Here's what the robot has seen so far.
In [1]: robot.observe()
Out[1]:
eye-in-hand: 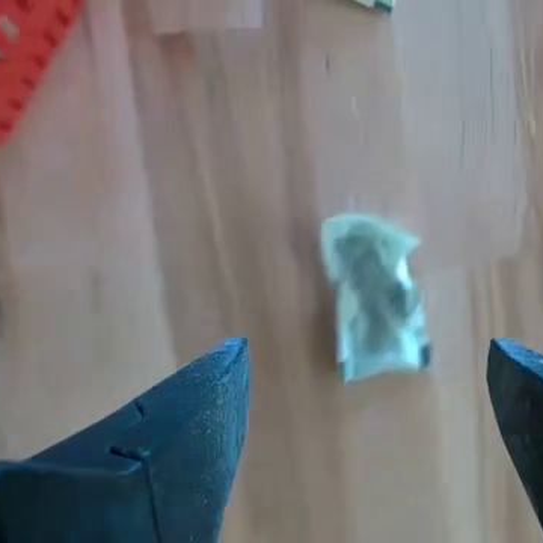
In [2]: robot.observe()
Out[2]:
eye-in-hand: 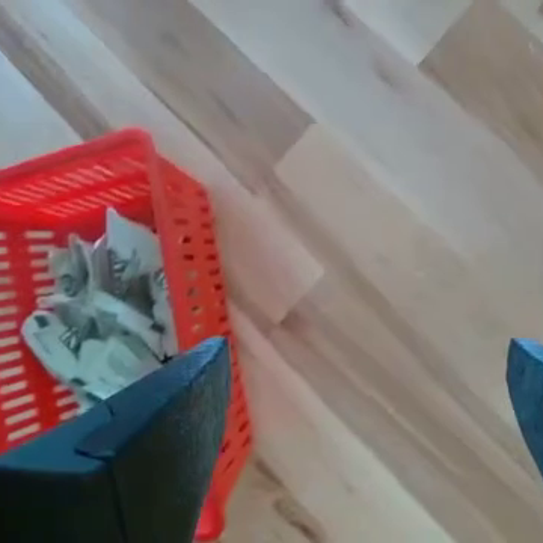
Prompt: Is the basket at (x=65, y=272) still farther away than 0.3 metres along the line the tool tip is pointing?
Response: No.

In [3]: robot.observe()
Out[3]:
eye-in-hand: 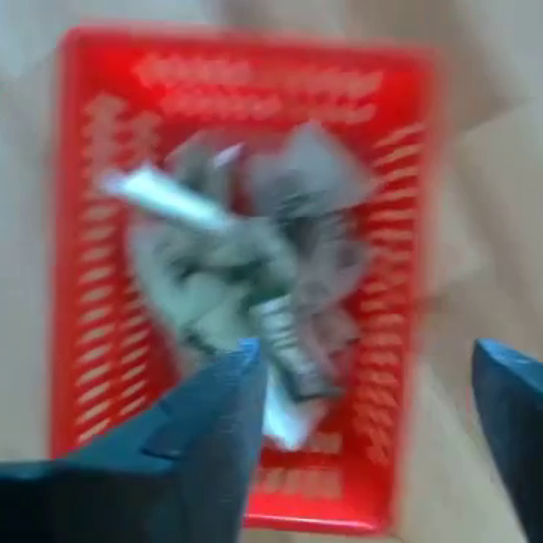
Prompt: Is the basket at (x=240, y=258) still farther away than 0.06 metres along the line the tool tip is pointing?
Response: Yes.

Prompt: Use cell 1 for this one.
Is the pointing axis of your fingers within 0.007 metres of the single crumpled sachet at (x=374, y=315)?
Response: No.

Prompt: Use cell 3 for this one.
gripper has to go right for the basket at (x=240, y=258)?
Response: No.

